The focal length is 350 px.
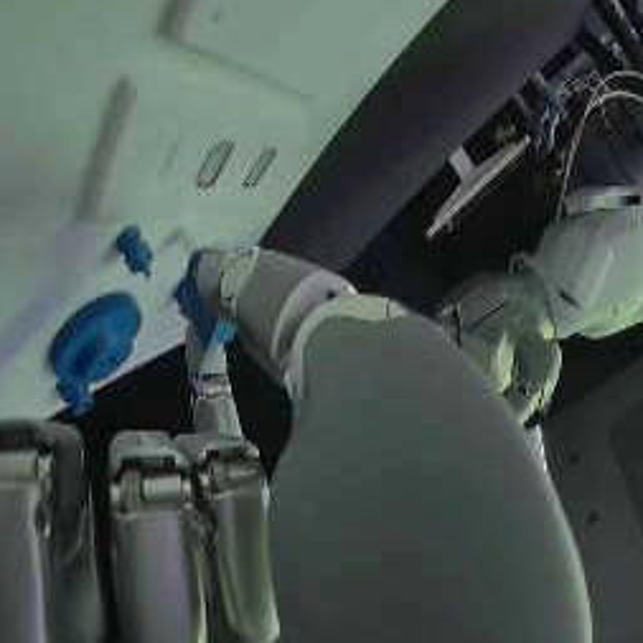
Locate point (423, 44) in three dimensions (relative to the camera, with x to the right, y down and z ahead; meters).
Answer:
(0.072, -0.158, 0.216)

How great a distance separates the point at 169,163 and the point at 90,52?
0.06m

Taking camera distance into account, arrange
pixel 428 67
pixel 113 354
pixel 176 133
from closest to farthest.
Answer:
pixel 176 133, pixel 113 354, pixel 428 67

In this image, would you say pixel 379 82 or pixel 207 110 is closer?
pixel 207 110

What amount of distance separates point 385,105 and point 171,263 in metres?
0.19

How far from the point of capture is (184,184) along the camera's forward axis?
0.511 ft

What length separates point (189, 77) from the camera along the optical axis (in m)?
0.11

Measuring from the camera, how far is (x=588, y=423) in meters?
2.06

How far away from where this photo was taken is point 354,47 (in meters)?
0.17

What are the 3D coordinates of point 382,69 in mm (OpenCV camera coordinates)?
(41, -132, 208)

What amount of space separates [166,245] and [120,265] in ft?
0.10

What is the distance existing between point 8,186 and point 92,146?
31 mm

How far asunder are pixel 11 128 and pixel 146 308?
0.16 meters

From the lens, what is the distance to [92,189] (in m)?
0.12

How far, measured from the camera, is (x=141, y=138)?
0.11 meters

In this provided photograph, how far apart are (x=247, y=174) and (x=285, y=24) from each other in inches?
3.28

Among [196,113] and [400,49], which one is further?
[400,49]

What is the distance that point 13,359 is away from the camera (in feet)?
0.45

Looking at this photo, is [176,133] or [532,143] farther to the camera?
[532,143]

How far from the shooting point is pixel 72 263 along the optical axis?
0.14 metres

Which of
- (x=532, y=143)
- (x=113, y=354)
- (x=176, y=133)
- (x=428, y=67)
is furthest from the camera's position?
(x=532, y=143)

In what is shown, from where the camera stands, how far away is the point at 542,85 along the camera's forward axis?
1.00 m

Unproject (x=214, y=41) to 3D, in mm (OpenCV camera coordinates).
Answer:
(-35, -80, 106)
